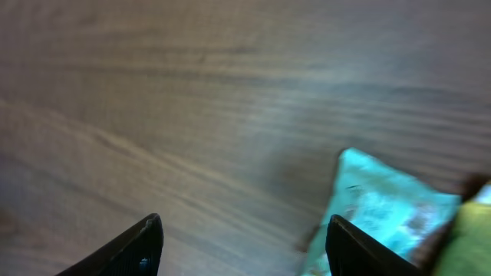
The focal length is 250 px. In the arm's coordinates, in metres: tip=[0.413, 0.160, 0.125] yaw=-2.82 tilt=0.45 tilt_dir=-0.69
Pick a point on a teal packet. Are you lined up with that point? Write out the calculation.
Teal packet: pixel (382, 199)
Going straight down, the gripper lands at: (280, 168)
Error right in the image ≈ 0.078 m
Error up in the image ≈ -0.015 m
Image right, in the arm's axes = (cos(yaw), sin(yaw)) = (cos(-2.82), sin(-2.82)) = (-0.949, -0.316)
Image up, in the arm's axes = (-sin(yaw), cos(yaw)) = (0.316, -0.949)
Move = error right * image right + error up * image up = 0.078 * (-0.949, -0.316) + (-0.015) * (0.316, -0.949) = (-0.079, -0.010) m
Goal = tip + move = (0.413, 0.160) + (-0.079, -0.010) = (0.334, 0.150) m
Length of the move = sqrt((-0.079)^2 + (-0.010)^2) = 0.080 m
Lined up (within 0.02 m)? 0.080 >= 0.02, so no
